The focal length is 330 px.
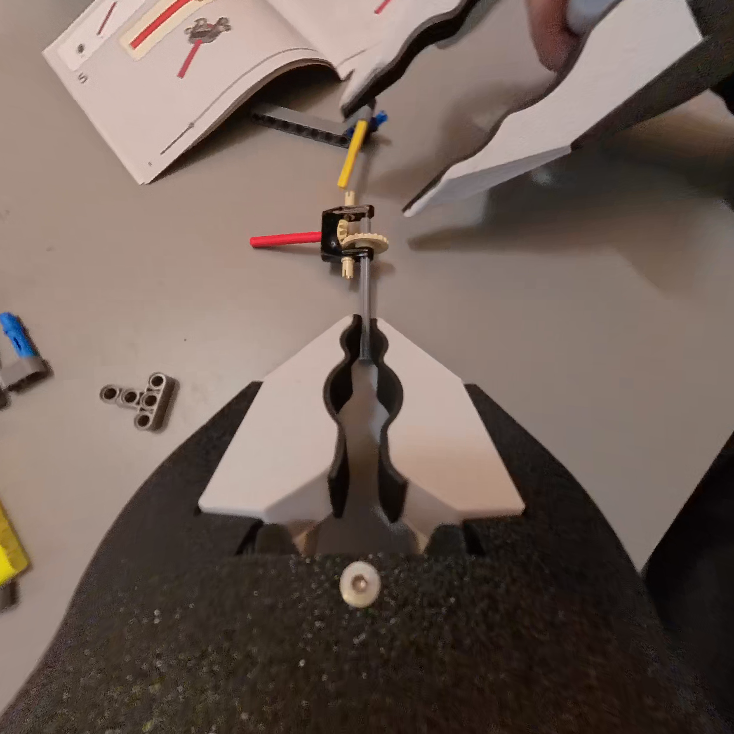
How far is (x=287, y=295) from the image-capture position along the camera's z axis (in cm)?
15.6

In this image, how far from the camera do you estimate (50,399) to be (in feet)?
0.45

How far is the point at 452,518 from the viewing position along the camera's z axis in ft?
0.21

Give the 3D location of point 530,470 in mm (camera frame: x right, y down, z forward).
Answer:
(35, 22, 73)

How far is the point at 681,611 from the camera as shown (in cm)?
14.9

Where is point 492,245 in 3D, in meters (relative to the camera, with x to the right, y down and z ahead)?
(0.066, -0.065, 0.173)

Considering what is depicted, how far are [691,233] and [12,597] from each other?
1.161 ft

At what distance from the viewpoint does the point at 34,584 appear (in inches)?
4.80

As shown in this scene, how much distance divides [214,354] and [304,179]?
10.3cm

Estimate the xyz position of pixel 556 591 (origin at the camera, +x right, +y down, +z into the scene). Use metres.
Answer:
(0.030, 0.035, 0.054)

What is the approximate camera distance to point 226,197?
0.17 metres

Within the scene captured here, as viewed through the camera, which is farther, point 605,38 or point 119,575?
point 605,38

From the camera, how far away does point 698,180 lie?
0.20 metres

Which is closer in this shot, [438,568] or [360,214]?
[438,568]

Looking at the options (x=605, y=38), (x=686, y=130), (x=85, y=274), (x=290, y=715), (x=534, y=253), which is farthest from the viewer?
(x=686, y=130)

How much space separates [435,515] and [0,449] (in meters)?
0.17

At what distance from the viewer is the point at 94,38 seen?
0.550 ft

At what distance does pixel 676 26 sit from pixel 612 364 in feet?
0.41

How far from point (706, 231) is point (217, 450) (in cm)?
27.0

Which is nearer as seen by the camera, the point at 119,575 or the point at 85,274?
the point at 119,575

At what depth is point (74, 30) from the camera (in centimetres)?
17.1

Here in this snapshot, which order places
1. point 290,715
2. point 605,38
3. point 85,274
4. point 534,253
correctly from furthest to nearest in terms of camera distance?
1. point 534,253
2. point 85,274
3. point 605,38
4. point 290,715

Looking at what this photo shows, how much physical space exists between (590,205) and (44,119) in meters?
0.29
